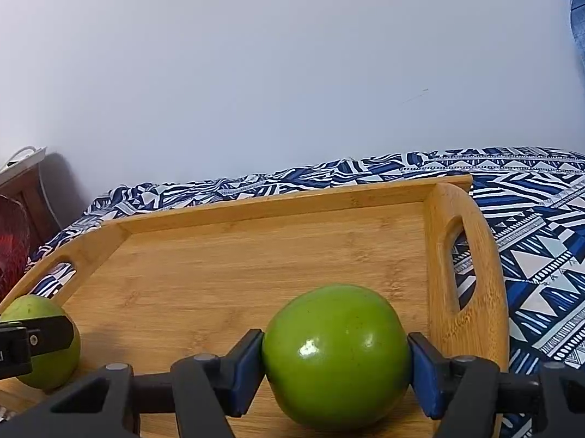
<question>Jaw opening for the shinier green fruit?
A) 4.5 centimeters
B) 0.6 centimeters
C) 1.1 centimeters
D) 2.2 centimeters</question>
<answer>A) 4.5 centimeters</answer>
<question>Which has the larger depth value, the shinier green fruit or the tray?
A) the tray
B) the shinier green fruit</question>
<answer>A) the tray</answer>
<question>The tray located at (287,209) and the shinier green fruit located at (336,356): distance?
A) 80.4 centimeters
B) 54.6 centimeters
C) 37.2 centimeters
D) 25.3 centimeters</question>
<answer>D) 25.3 centimeters</answer>
